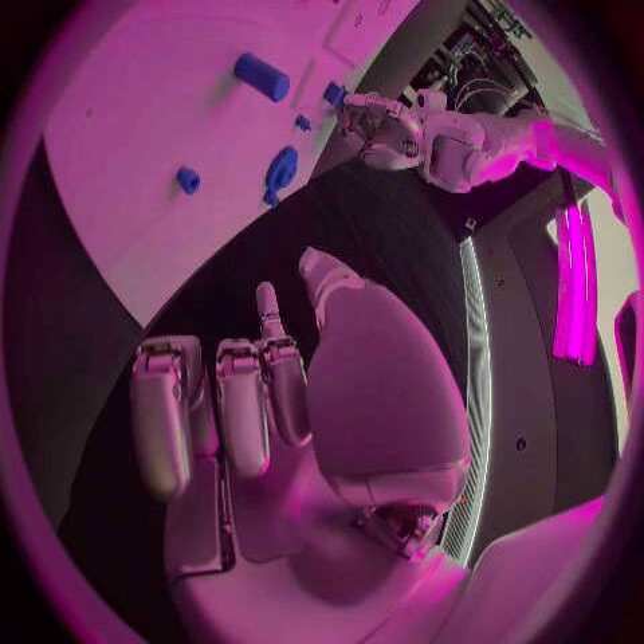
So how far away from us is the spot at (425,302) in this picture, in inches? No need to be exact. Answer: Around 50 inches
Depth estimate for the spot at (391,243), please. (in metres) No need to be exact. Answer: Around 1.12 metres
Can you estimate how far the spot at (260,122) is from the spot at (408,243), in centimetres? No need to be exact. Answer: Around 141 centimetres
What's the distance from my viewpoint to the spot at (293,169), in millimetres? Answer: Around 234 millimetres
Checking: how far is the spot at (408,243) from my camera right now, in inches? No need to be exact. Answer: Around 50 inches
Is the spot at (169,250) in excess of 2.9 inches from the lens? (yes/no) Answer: Yes
